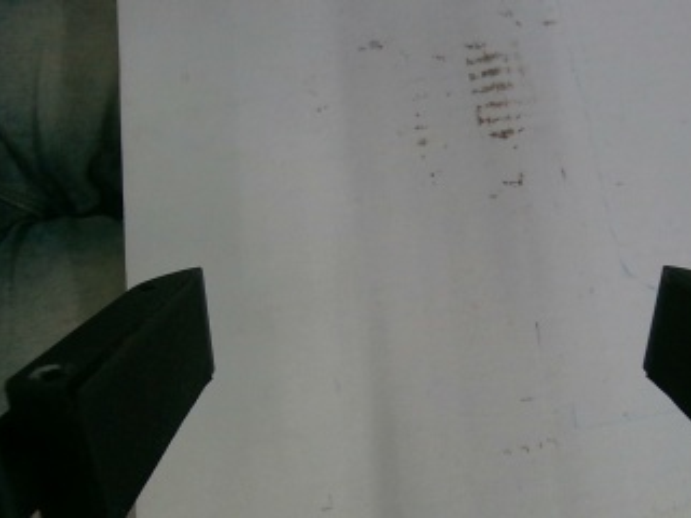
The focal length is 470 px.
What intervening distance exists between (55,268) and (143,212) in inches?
5.15

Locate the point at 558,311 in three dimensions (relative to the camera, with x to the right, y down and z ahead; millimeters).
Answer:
(132, 33, 280)

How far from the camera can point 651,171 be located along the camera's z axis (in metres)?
0.299

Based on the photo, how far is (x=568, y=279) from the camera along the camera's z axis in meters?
0.284

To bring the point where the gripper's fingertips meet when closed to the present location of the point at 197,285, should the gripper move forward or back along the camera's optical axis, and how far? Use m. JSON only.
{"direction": "back", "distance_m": 0.021}

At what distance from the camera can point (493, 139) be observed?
301 mm

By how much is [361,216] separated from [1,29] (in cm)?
35.4

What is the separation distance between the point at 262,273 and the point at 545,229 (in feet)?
0.585

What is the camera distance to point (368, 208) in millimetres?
291

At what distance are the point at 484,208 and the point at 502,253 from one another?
31 millimetres

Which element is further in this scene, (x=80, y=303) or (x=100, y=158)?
(x=100, y=158)

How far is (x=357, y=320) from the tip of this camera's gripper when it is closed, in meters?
0.170

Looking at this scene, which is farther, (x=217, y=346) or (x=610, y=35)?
(x=610, y=35)

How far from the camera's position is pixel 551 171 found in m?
0.297

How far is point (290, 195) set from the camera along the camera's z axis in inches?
11.48

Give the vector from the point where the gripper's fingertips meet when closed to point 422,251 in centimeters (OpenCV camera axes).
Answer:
(2.9, -1.1, 17.5)

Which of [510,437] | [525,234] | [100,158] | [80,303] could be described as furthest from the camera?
[100,158]

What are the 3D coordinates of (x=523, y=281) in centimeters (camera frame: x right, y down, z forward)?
(11.1, 1.4, 28.3)

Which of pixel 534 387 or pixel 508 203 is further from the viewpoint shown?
pixel 508 203

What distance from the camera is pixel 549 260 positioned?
0.939 ft

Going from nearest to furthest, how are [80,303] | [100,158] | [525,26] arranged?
[525,26] < [80,303] < [100,158]

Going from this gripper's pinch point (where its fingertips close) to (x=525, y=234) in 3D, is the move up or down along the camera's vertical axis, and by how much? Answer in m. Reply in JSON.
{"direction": "up", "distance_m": 0.022}

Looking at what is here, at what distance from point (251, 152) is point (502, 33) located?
19.0cm

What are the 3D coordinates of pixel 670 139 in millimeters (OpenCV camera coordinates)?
(224, -83, 304)

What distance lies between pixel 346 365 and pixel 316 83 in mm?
180

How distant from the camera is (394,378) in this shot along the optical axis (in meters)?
0.271

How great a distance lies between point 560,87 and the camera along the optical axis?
0.309 meters
